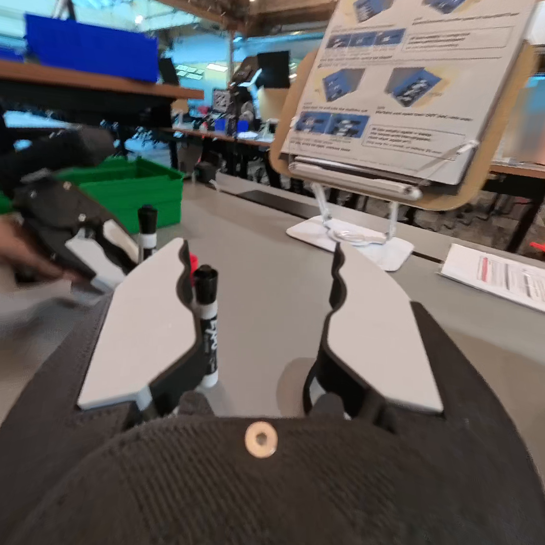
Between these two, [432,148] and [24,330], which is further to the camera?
[432,148]

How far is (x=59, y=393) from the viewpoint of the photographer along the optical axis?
0.061 meters

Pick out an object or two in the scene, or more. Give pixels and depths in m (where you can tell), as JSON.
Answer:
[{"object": "green bin", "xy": [137, 185], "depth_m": 0.441}, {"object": "red marker", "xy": [192, 264]}, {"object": "paper sheet", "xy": [512, 281], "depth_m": 0.468}, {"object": "document stand", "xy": [351, 240]}]

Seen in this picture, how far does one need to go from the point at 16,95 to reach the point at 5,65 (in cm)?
6.7

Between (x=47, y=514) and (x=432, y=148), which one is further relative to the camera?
(x=432, y=148)

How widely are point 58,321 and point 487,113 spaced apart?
1.879 feet

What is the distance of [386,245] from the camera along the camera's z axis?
54.1cm

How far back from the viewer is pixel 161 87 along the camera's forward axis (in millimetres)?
743

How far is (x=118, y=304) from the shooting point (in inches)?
3.35

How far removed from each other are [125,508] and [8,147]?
75.81 inches

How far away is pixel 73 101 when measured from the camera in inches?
24.74

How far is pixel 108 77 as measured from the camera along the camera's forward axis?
0.631m

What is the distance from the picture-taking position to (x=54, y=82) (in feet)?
1.849

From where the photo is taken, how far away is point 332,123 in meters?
0.432

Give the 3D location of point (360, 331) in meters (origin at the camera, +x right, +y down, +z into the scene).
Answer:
(0.026, 0.017, 0.081)

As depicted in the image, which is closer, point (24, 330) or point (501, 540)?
point (501, 540)

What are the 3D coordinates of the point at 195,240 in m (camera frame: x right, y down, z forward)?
(-0.145, -0.064, 0.492)

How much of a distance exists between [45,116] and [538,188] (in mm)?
3321
